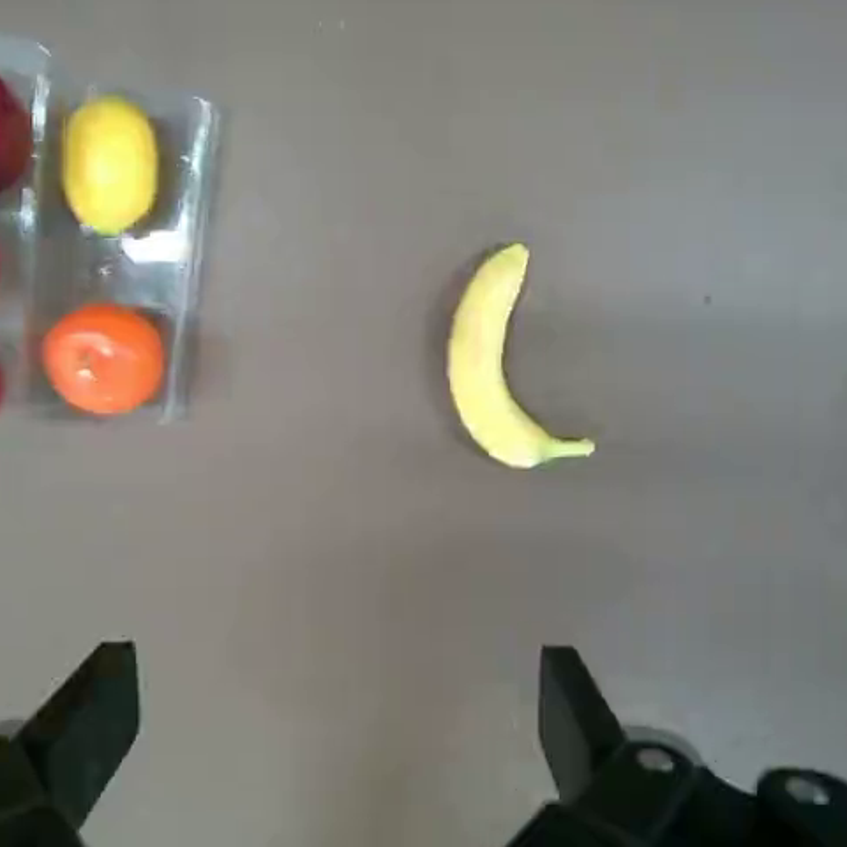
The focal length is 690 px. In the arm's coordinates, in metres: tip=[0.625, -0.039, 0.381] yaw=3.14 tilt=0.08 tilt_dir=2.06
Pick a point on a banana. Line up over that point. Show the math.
Banana: pixel (489, 362)
Spot straight below the gripper: (356, 402)
Gap right in the image ≈ 0.096 m
Gap up in the image ≈ 0.031 m
Image right, in the arm's axes = (cos(yaw), sin(yaw)) = (cos(3.14), sin(3.14)) = (-1.000, 0.002)
Image up, in the arm's axes = (-sin(yaw), cos(yaw)) = (-0.002, -1.000)
Move = gap right × image right + gap up × image up = 0.096 × (-1.000, 0.002) + 0.031 × (-0.002, -1.000) = (-0.096, -0.031) m
New position = tip + move = (0.625, -0.039) + (-0.096, -0.031) = (0.529, -0.070) m
Distance to move = √((-0.096)² + (-0.031)²) = 0.101 m
Lined up to begin with (within 0.02 m)? 0.101 ≥ 0.02, so no
